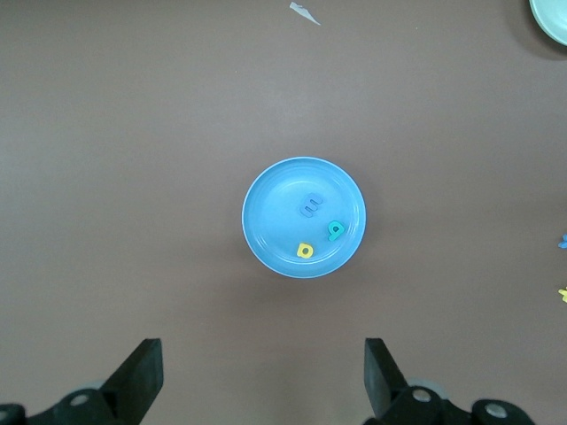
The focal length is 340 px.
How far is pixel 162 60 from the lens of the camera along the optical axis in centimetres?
53.4

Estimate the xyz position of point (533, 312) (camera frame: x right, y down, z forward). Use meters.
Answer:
(0.431, 0.168, 0.593)

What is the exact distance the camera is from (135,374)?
0.123 meters

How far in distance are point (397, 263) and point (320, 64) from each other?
0.348 m

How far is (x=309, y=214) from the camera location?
1.850ft

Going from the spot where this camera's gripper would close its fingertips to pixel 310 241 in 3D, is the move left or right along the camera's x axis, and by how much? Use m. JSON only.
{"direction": "right", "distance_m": 0.051}

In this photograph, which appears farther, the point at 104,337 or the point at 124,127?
the point at 104,337

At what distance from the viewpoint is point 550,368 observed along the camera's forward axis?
60.9cm

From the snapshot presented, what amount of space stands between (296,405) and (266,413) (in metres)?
0.058

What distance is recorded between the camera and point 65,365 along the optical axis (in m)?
0.621

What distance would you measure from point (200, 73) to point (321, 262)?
1.177ft

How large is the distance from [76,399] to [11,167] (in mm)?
621

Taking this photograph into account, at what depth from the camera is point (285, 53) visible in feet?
1.738

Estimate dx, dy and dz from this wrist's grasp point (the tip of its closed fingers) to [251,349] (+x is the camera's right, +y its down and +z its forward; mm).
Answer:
(-52, 175, 446)

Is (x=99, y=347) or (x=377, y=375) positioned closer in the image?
(x=377, y=375)

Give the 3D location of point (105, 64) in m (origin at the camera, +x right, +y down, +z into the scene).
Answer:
(-0.284, -0.240, 0.536)

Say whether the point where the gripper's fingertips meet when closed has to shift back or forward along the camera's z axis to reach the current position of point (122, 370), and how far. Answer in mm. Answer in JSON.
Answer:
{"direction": "back", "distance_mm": 44}

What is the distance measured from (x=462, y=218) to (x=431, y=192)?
69 mm

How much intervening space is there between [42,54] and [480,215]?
2.464ft

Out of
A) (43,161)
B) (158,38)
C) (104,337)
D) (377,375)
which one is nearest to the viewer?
(377,375)

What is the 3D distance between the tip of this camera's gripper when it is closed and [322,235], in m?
0.412

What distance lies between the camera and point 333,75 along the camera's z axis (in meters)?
0.534

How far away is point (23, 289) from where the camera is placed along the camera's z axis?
59.9 cm

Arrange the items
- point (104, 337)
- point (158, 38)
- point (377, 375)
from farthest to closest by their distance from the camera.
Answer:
point (104, 337) → point (158, 38) → point (377, 375)

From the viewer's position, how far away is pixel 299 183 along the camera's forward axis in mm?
556

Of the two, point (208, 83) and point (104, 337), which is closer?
point (208, 83)

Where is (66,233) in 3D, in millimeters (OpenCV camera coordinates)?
(-376, 29, 581)
